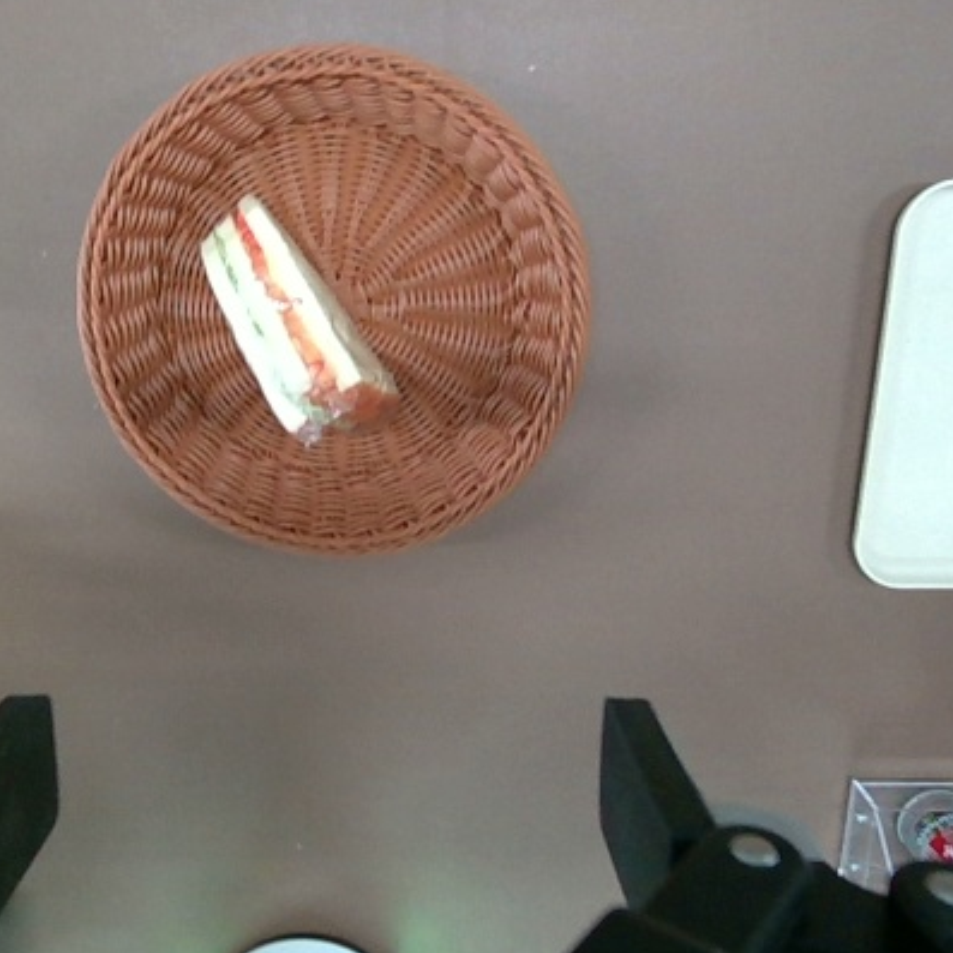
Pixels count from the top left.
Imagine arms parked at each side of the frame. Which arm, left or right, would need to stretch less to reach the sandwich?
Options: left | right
left
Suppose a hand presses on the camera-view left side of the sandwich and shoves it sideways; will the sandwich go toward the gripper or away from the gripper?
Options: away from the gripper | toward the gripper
toward the gripper
